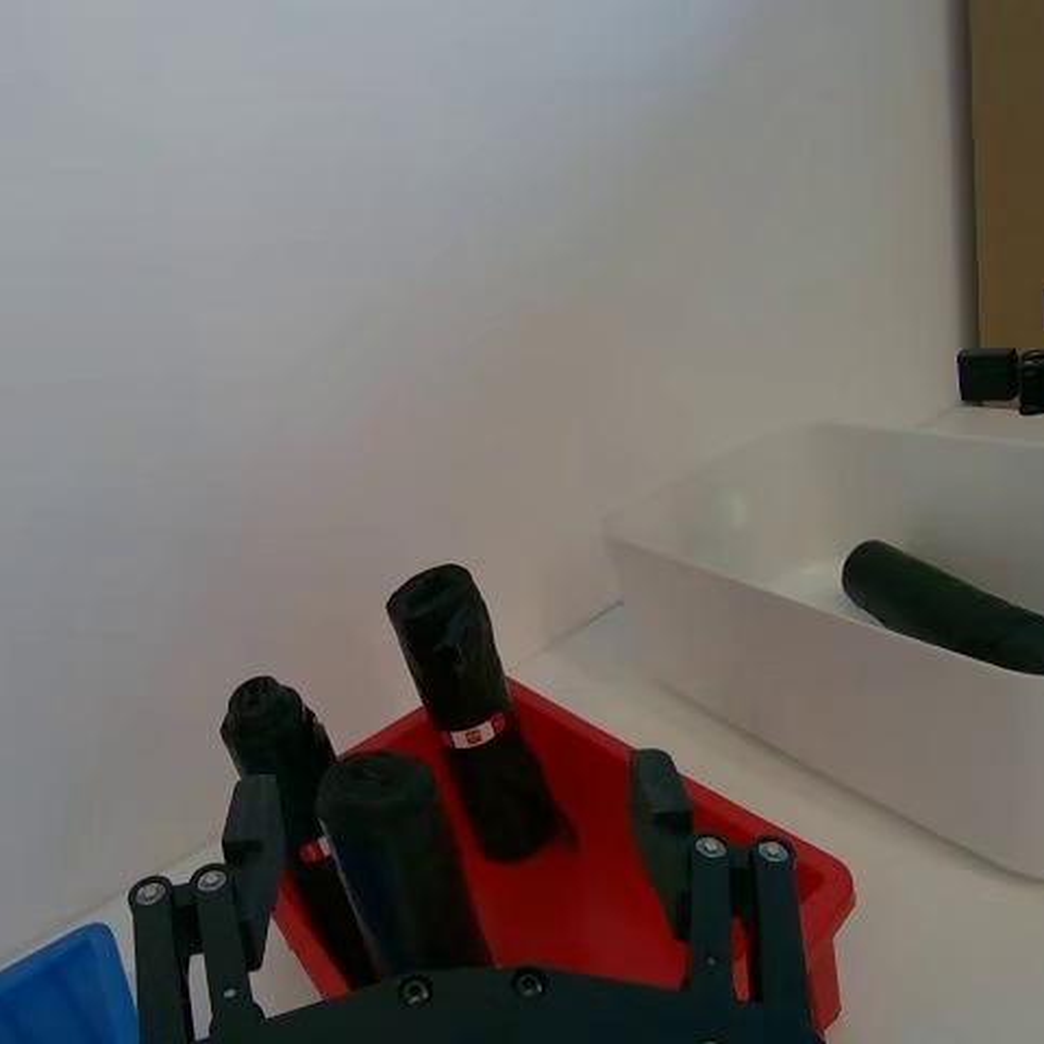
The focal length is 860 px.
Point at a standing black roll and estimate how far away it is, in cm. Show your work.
Pixel: (399, 868)
Endpoints: (344, 883), (455, 846)
Apparent size = sqrt((455 - 344)^2 + (883 - 846)^2) = 117 px
Physical size: about 3.8 cm
Depth = focal length * physical size / apparent size = 860 * 3.8 / 117 = 27.9 cm
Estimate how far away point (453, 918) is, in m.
0.284
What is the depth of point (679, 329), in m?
0.649
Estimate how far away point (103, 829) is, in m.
0.498
